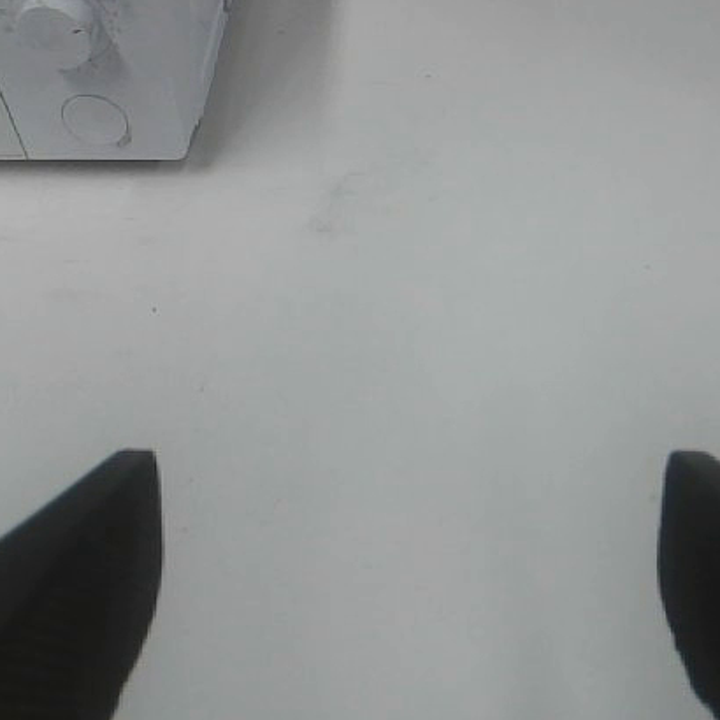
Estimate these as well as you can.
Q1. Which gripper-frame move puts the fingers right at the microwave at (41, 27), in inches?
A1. left: 6.9, up: 1.3 and forward: 13.9

